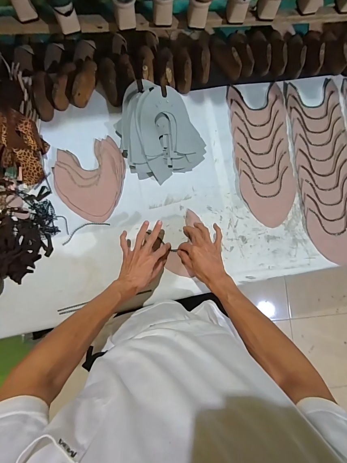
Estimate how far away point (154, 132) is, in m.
0.606
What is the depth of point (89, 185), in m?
0.657
